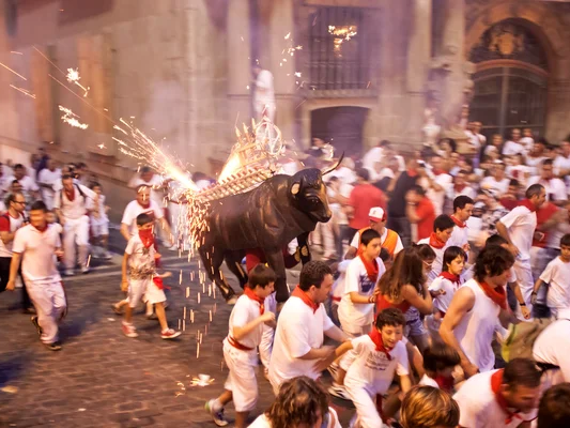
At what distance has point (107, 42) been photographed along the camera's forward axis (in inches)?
586

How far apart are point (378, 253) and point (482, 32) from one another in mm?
12726

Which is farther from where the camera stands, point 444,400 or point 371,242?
point 371,242

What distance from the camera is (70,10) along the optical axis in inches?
672

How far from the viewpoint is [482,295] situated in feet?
14.7

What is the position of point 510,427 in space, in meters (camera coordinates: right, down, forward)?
(1.18, 1.12, 3.42)

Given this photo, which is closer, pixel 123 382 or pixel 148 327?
pixel 123 382

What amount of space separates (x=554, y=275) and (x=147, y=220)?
433 centimetres

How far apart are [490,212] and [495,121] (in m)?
9.85

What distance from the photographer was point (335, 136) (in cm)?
1538

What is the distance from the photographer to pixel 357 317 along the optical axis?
5593 millimetres

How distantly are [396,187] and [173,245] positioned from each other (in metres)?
4.21

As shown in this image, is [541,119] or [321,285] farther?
[541,119]

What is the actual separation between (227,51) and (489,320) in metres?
9.68

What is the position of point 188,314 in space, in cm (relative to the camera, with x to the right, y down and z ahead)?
(-118, 122, 803)

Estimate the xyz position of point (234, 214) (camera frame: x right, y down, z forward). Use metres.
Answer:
(-0.53, 0.01, 6.94)

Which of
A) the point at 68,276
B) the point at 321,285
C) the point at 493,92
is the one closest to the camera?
the point at 321,285

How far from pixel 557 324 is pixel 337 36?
1158 centimetres

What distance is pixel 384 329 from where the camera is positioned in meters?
4.27

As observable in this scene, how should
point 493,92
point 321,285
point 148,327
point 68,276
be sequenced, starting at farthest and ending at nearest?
point 493,92 → point 68,276 → point 148,327 → point 321,285

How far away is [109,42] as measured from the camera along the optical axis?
14.9 metres

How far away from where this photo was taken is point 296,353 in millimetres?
4316

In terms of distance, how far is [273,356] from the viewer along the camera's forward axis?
15.1ft
